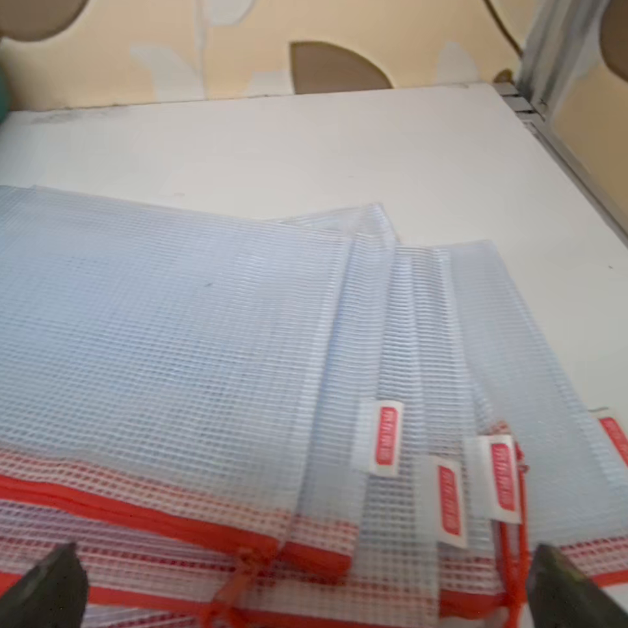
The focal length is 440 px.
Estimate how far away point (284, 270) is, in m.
0.25
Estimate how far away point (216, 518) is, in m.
0.15
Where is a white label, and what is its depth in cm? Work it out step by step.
Location: (381, 417)
Edge pixels: (375, 474), (382, 400)
Apparent span = sqrt((382 - 375)**2 + (474 - 400)**2) = 74 px
True span ~ 3.1 cm
Depth = focal length * true span / apparent span = 440 * 3.1 / 74 = 18.4 cm
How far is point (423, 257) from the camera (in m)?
0.26
